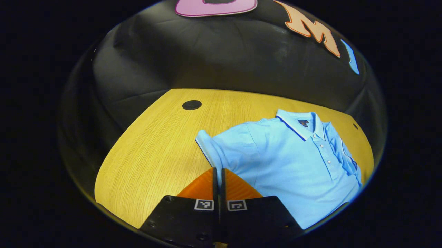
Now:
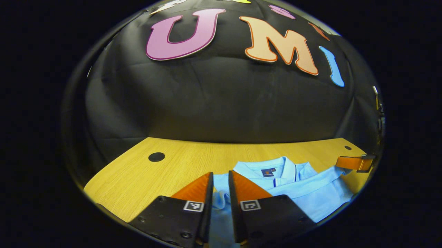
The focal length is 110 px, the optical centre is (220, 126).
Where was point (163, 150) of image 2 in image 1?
[197, 98]
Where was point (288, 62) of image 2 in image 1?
[318, 40]
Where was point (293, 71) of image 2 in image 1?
[322, 48]
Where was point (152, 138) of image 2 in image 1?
[178, 89]
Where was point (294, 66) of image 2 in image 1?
[322, 45]
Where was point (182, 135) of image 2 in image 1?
[215, 84]
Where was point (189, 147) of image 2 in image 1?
[225, 96]
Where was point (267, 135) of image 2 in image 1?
[294, 94]
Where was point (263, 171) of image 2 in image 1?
[299, 121]
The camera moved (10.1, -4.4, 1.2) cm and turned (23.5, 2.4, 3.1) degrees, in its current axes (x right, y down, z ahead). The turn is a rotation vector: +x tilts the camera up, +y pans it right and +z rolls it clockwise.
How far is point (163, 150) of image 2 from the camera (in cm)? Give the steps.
Same point in image 1: (197, 98)
Lens distortion: too large to triangulate
Depth by eye ≈ 31.4 cm
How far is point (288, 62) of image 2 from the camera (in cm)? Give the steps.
Same point in image 1: (318, 40)
Lens distortion: too large to triangulate
Depth by eye ≈ 26.4 cm
